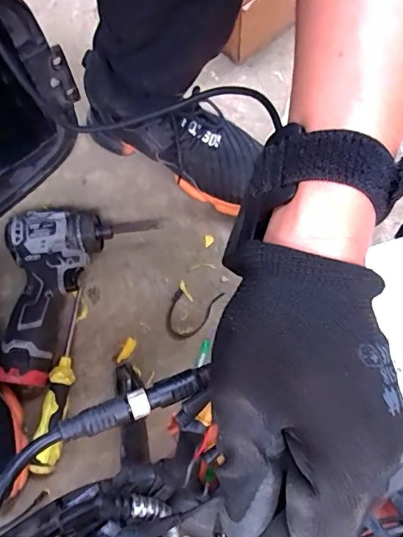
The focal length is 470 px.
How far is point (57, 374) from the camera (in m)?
0.512
